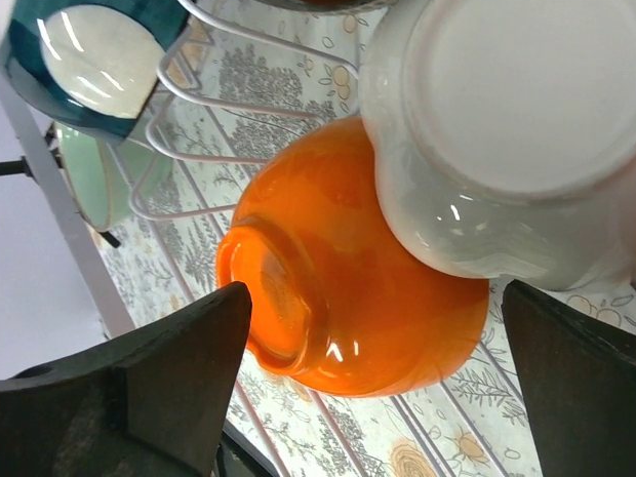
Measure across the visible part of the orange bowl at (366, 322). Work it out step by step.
True size ≈ 9.3 cm
Opposite edges: (257, 174), (423, 386)
Size in pixels = √((423 − 257)² + (386 − 174)²) = 269 px
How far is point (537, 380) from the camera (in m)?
0.118
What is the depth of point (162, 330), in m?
0.098
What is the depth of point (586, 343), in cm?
9.0
